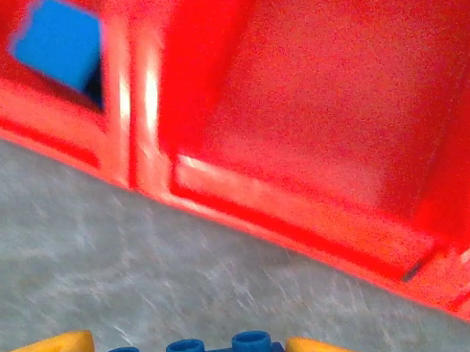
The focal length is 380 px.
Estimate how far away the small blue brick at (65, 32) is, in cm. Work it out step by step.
Physical size ≈ 3.2 cm
Endpoints: (45, 74), (78, 8)
Size in pixels = √((78 − 45)² + (74 − 8)²) = 74 px
Distance = focal length × physical size ÷ size in pixels = 380 × 3.2 ÷ 74 = 16.4 cm
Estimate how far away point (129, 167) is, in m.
0.142
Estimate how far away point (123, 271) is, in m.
0.179
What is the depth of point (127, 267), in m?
0.179
